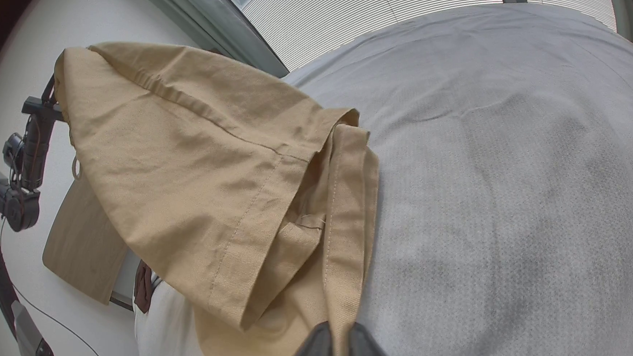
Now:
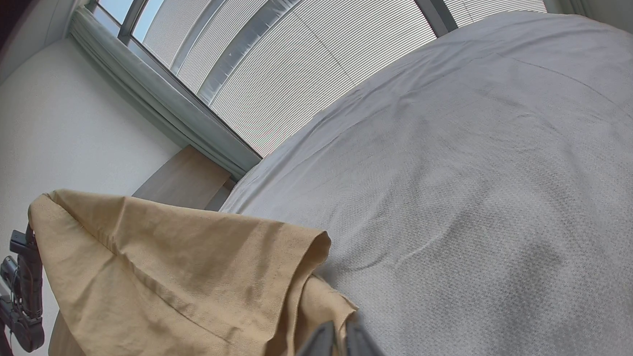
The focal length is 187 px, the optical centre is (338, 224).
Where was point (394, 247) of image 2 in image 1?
[460, 106]
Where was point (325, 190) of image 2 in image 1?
[381, 78]
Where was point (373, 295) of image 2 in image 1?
[441, 131]
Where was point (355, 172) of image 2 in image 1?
[416, 68]
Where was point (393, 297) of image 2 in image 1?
[461, 132]
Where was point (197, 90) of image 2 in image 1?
out of view
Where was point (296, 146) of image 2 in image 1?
[339, 56]
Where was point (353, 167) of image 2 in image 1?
[413, 65]
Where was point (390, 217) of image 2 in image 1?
[454, 91]
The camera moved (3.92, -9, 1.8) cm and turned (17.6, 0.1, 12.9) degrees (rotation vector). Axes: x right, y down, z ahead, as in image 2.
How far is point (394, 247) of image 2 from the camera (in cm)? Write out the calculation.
Same point in image 1: (460, 106)
Lens distortion: too large to triangulate
Estimated depth ≈ 12.7 cm
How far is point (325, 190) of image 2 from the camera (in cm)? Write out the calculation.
Same point in image 1: (381, 78)
Lens distortion: too large to triangulate
Estimated depth ≈ 25.2 cm
